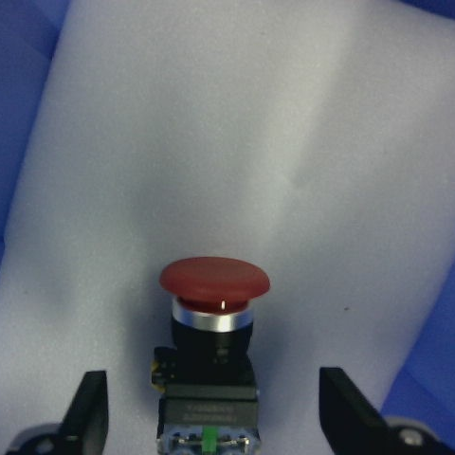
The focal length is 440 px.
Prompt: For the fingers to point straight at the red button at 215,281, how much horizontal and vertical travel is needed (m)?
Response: Adjust 0.001 metres right and 0.038 metres up.

